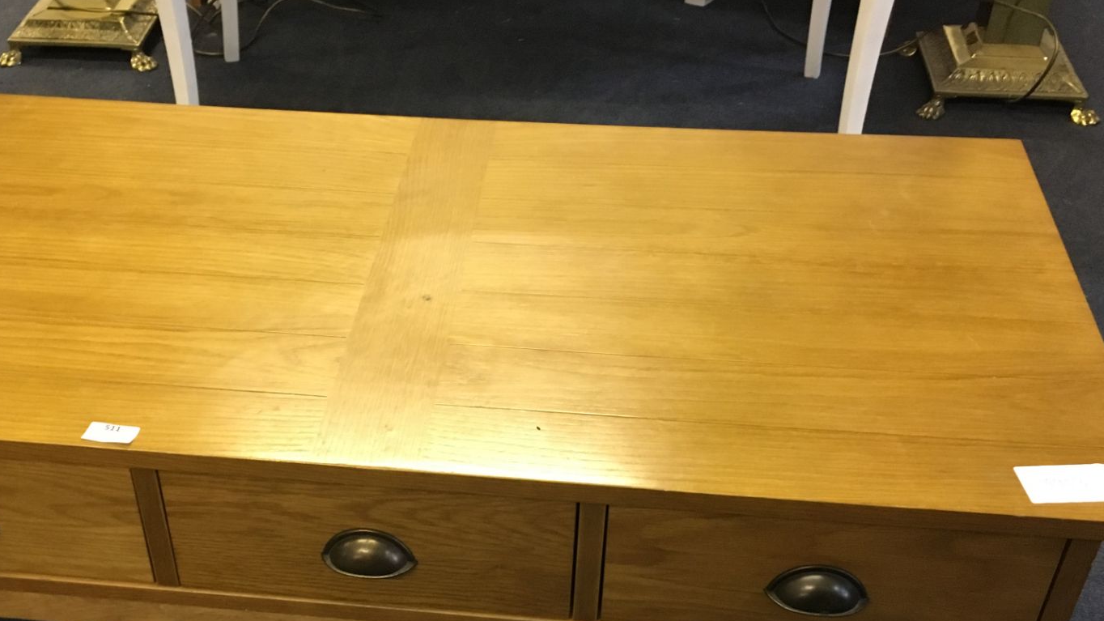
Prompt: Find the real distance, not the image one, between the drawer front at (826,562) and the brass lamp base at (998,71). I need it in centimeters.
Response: roughly 134 centimeters

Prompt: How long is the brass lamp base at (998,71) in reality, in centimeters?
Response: roughly 24 centimeters

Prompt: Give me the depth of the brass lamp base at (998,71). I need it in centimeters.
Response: roughly 247 centimeters

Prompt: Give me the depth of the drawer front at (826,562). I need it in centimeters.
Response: roughly 138 centimeters

